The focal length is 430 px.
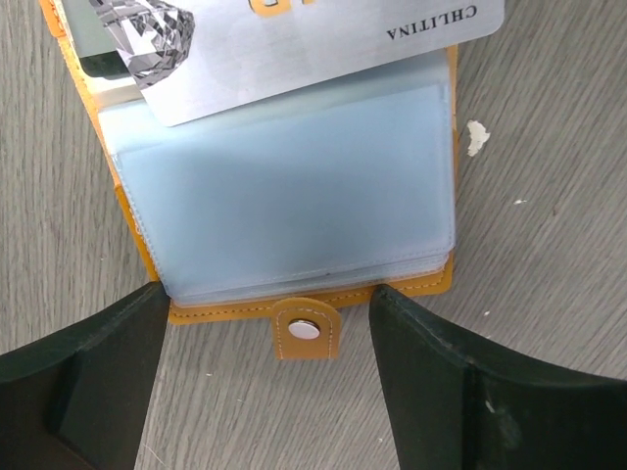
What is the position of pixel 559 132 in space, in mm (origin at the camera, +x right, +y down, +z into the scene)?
(72, -30, 131)

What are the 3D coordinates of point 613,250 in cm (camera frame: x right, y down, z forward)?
(10.0, 0.5, 15.1)

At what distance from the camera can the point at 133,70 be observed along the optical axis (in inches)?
3.75

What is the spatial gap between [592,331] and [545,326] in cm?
1.8

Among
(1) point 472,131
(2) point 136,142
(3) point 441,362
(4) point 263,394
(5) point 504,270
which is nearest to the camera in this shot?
(3) point 441,362

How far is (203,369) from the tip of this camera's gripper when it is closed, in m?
0.05

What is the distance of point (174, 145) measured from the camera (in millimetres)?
110

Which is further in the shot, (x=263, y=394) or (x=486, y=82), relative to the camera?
(x=263, y=394)

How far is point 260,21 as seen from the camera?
94 millimetres

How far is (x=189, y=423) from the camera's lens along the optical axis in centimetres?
18.5

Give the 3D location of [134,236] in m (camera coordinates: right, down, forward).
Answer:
(-0.060, 0.000, 0.137)

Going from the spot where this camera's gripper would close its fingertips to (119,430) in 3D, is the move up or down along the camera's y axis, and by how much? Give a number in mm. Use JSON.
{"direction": "down", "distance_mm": 28}

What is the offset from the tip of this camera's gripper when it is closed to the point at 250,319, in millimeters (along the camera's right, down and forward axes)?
(-7, 12, 10)

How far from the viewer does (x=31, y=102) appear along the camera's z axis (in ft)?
0.39

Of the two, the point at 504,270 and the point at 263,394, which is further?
the point at 263,394

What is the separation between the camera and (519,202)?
0.462 feet

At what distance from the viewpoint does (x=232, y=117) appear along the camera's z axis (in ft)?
0.35

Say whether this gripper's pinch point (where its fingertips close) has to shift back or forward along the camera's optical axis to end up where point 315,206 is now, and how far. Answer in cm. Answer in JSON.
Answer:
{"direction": "back", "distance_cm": 2.7}

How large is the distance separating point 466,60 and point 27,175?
13.7cm

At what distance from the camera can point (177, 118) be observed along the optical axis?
10.5 centimetres

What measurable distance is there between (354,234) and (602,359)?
12.2cm

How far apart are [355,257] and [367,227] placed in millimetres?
11

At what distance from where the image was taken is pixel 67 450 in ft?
0.24

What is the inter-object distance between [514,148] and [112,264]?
0.14 meters

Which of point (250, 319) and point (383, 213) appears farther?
point (250, 319)

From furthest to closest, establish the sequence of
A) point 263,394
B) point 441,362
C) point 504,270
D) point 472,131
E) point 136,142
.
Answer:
1. point 263,394
2. point 504,270
3. point 472,131
4. point 136,142
5. point 441,362

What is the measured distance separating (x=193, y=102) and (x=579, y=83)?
0.347 feet
